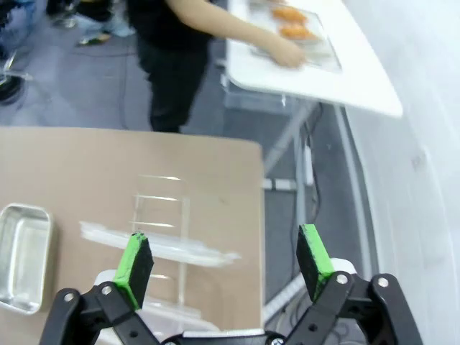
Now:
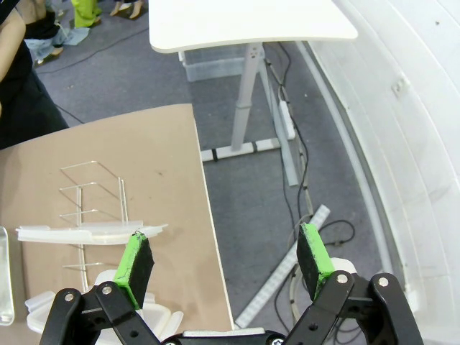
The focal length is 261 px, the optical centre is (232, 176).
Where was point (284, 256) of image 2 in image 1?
[278, 291]
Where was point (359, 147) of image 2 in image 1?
[367, 206]
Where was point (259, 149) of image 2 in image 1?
[277, 187]
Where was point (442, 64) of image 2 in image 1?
out of view
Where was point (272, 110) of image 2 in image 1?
[297, 154]
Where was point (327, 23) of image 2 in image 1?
[377, 94]
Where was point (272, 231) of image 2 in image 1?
[272, 266]
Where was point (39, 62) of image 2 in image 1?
[83, 42]
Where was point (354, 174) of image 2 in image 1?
[358, 230]
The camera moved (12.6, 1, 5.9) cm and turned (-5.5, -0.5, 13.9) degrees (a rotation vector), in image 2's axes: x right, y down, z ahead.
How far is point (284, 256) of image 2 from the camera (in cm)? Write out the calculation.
Match in image 1: (278, 291)
Lens distortion: too large to triangulate
Depth ≈ 136.8 cm
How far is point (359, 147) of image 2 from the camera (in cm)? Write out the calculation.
Match in image 1: (367, 206)
Lens distortion: too large to triangulate
Depth ≈ 161.2 cm
